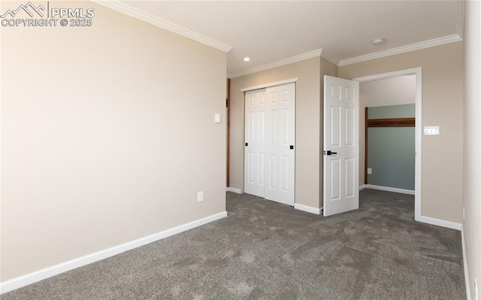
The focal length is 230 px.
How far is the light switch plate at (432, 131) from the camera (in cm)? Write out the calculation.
Endpoints: (423, 130), (439, 130)
True size: about 21.4 cm
Size in the image = 439 - 423 = 16 px
Distance from the camera = focal length * true size / size in the image = 230 * 21.4 / 16 = 307.6 cm
